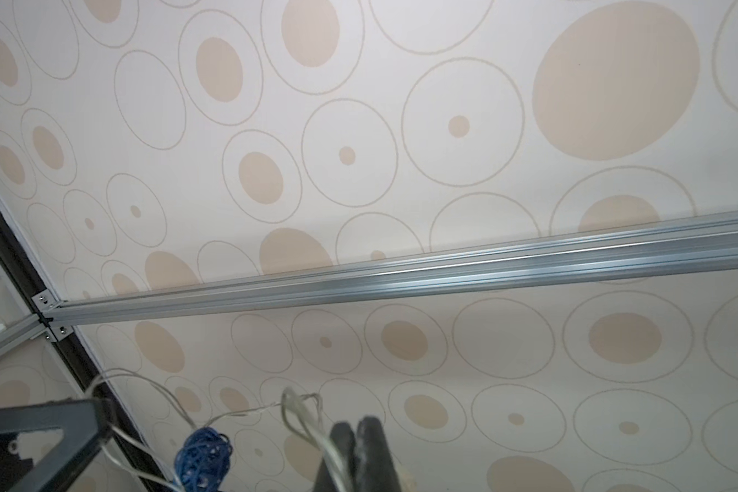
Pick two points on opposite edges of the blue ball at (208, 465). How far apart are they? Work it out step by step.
True size ≈ 2.3 cm
Edge pixels: (179, 449), (225, 475)
Size in pixels = √((225 − 179)² + (475 − 449)²) = 53 px
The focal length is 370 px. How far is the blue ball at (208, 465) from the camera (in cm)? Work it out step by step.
Depth = focal length × true size ÷ size in pixels = 370 × 2.3 ÷ 53 = 16.1 cm
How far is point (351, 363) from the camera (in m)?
0.502
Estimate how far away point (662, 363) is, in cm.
35.3
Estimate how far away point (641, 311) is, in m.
0.340
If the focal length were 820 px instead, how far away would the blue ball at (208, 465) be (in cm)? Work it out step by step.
Depth = focal length × true size ÷ size in pixels = 820 × 2.3 ÷ 53 = 35.6 cm
